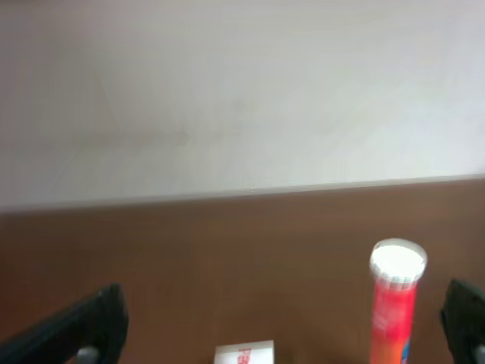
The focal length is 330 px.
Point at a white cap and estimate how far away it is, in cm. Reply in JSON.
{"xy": [398, 258], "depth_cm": 21.8}
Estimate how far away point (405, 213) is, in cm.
54.6
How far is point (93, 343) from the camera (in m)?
0.08
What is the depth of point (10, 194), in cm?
61.8
